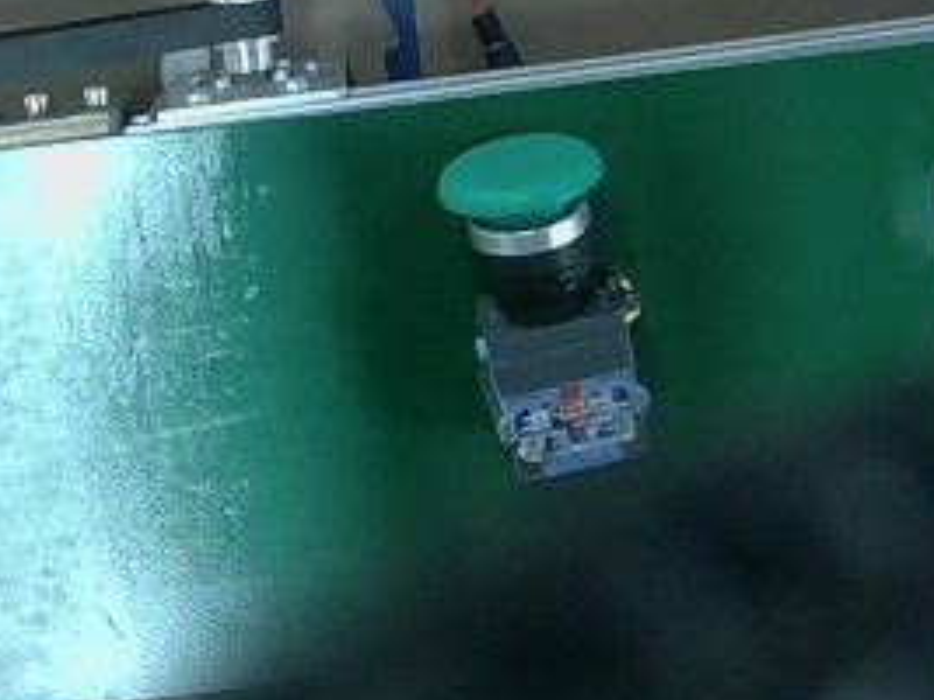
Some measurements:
What is the maximum extent of the green button?
Options: 6.6 centimetres | 3.9 centimetres
Answer: 3.9 centimetres
How far back from the lens is the green button?
Options: 69.2 centimetres | 39.0 centimetres
Answer: 39.0 centimetres
